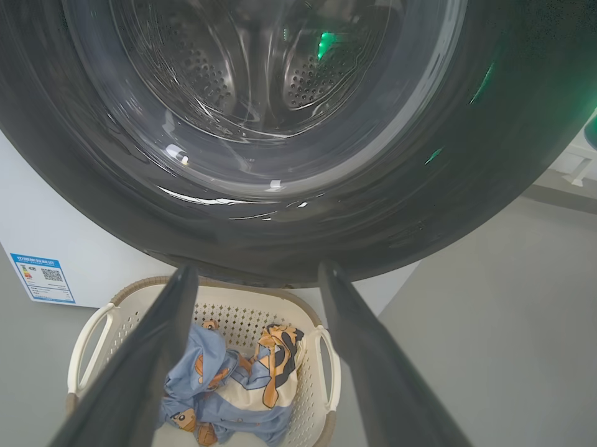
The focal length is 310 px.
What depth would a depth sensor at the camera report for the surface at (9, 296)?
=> 0.449 m.
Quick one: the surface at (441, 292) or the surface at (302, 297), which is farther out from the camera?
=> The surface at (441, 292).
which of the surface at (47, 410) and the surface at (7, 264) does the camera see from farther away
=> The surface at (7, 264).
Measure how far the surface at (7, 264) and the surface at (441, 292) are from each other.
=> 0.886 m.
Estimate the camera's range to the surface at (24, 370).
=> 0.385 m.
